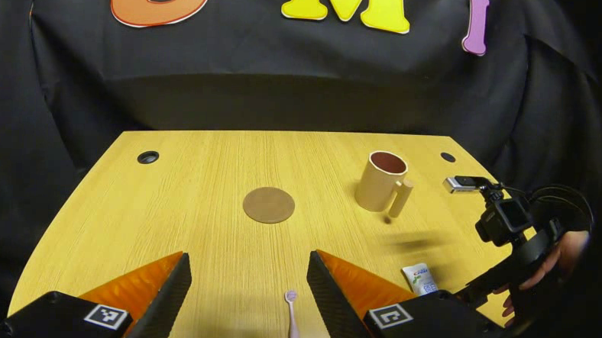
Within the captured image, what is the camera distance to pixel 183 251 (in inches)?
12.27

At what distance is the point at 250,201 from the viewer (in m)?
0.42

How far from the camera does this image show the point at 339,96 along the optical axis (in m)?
0.60

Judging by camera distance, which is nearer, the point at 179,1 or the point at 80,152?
the point at 179,1

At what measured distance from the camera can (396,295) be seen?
0.10 meters

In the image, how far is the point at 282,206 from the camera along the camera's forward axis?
1.381 feet

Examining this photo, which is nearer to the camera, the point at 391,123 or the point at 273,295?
the point at 273,295

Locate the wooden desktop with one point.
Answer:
(195, 200)

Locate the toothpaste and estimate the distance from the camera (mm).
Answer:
[419, 278], 314 mm

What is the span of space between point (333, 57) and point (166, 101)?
1.381 ft

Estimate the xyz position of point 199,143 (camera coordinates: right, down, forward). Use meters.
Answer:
(-0.248, -0.072, 0.556)

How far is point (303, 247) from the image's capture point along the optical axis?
1.173 feet

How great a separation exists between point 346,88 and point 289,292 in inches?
20.65

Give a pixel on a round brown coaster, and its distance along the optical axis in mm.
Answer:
(268, 204), 420 mm

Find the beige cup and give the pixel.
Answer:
(380, 181)

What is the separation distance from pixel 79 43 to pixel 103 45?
0.08 meters

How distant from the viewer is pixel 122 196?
37.0 centimetres

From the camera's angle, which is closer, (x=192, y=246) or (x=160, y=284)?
(x=160, y=284)

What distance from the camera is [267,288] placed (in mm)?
291

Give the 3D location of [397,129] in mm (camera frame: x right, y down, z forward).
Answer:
(301, -133, 703)

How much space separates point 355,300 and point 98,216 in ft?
1.45
